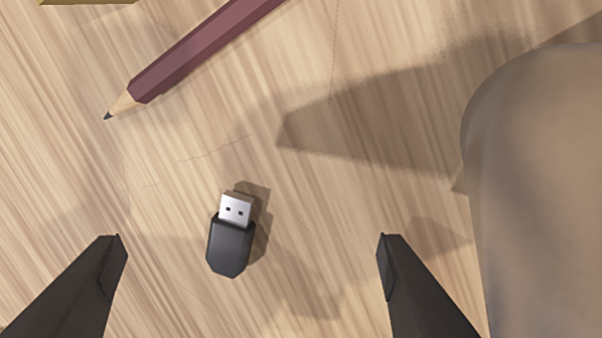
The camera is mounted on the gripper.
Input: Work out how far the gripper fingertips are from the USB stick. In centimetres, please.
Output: 3.7 cm.
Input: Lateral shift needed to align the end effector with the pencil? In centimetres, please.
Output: Right 0.2 cm.
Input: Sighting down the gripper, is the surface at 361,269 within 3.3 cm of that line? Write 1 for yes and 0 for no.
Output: 0
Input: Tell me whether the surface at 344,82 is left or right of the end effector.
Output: Right.
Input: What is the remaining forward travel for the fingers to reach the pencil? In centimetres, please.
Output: 4.6 cm.
